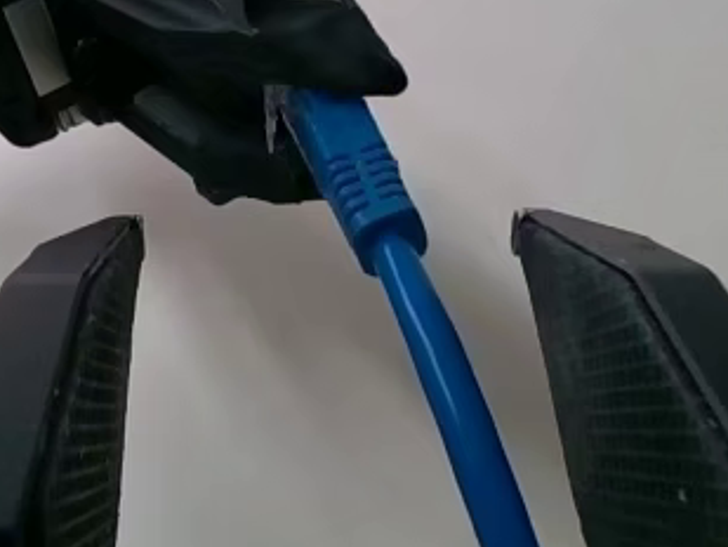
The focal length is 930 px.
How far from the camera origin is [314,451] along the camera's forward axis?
9.38 inches

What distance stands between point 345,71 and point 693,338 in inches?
2.58

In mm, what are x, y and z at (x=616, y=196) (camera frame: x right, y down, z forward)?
(66, -21, 256)

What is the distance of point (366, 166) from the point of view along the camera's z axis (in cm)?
11.9

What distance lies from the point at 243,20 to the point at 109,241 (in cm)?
5.1

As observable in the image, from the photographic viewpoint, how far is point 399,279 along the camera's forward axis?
11.3 cm

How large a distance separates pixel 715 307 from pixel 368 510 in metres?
0.158

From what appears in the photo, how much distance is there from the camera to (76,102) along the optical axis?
18.1cm

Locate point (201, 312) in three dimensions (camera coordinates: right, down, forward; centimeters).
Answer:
(-5.0, 1.2, 28.2)

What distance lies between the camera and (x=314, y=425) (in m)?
0.243

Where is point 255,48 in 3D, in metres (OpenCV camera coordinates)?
(-0.015, -0.031, 0.126)

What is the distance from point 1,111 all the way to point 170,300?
0.392 feet

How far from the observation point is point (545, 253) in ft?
0.322

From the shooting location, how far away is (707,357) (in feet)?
0.235

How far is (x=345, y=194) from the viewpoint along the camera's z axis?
0.118 meters

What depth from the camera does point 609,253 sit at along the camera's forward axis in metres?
0.085
